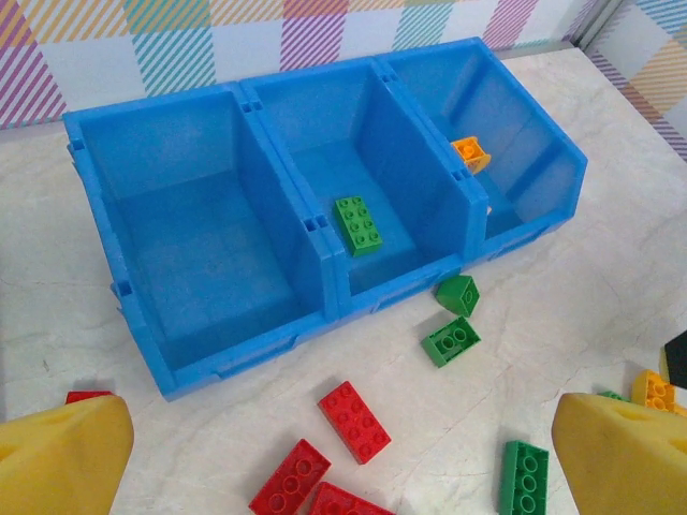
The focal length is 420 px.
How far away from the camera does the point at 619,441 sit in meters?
0.07

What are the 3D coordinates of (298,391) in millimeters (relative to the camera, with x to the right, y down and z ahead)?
(-35, 121, 385)

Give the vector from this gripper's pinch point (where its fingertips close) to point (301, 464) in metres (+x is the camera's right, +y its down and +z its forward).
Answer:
(-0.030, 0.132, 0.249)

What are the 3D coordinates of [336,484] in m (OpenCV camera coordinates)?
(-0.001, 0.191, 0.354)

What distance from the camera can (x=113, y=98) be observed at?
503 mm

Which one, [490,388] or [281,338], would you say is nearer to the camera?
[281,338]

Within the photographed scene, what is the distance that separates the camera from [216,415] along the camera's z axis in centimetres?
36.3

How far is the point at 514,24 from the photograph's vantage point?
0.69 meters

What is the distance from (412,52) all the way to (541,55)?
38.2 cm

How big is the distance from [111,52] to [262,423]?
1.387 ft

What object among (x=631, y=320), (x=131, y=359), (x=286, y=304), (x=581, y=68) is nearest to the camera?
(x=131, y=359)

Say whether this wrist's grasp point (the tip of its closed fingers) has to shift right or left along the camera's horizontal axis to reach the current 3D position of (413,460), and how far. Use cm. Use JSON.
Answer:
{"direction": "right", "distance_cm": 6.7}

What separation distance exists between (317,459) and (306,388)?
63 millimetres

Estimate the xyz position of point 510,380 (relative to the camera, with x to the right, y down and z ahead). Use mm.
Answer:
(176, 124, 427)

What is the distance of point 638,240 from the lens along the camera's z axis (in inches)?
21.78

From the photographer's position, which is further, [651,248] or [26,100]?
[651,248]

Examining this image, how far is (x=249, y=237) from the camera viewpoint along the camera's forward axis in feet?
1.46

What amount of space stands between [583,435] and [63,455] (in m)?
0.10

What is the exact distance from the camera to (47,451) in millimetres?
68

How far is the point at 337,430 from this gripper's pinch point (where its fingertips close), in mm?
296

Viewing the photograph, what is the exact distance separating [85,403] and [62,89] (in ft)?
1.68

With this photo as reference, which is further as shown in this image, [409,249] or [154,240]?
[409,249]

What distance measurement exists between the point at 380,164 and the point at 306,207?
7.05 inches

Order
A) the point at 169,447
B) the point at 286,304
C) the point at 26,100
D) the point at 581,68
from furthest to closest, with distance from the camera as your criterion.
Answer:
1. the point at 581,68
2. the point at 26,100
3. the point at 286,304
4. the point at 169,447

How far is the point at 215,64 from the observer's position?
523mm

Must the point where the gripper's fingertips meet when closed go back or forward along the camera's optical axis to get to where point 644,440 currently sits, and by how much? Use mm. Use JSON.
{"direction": "back", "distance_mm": 25}

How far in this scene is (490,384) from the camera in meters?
0.42
